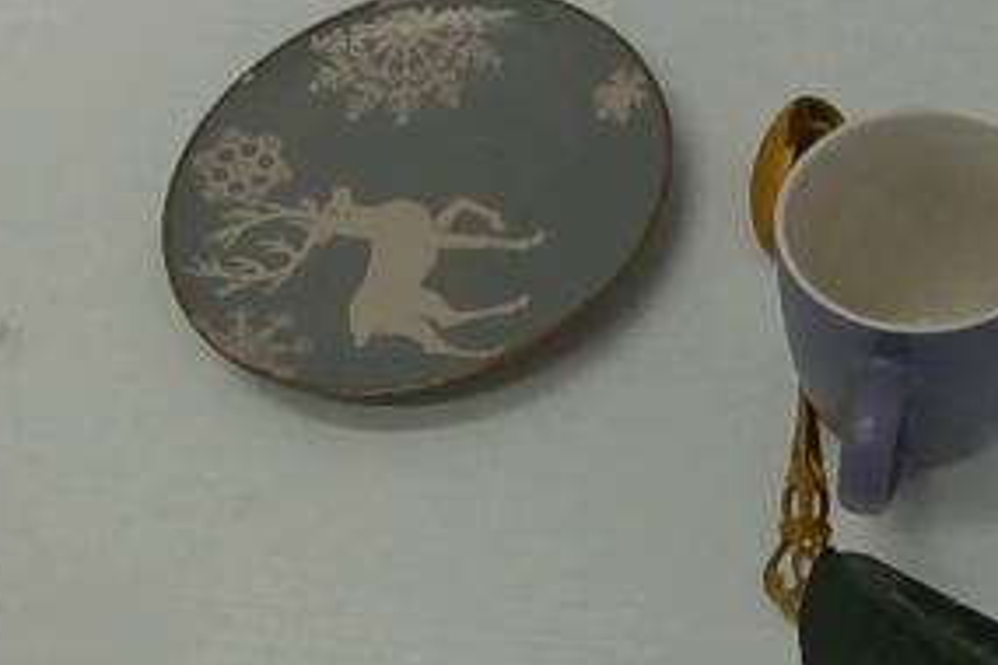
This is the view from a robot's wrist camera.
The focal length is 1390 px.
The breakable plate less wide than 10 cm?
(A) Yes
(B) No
B
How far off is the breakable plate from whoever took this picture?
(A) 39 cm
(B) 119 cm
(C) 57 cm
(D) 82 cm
C
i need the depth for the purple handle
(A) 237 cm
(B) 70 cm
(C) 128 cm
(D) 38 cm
D
